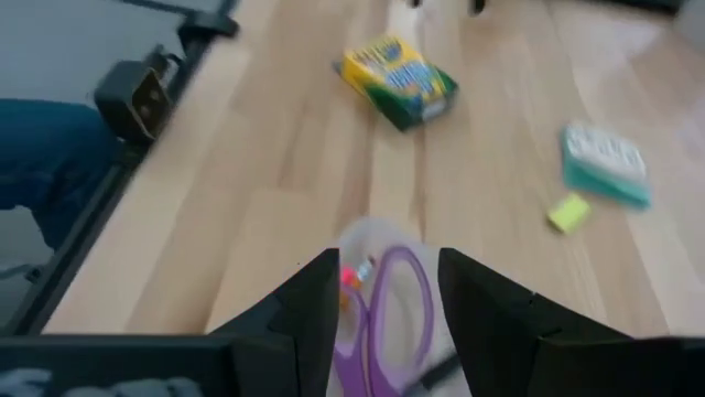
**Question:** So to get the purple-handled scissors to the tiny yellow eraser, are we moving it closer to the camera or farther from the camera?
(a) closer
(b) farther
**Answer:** (b) farther

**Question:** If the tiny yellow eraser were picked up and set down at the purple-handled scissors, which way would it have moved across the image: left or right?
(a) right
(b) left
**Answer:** (b) left

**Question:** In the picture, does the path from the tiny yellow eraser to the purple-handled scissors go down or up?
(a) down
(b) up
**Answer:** (a) down

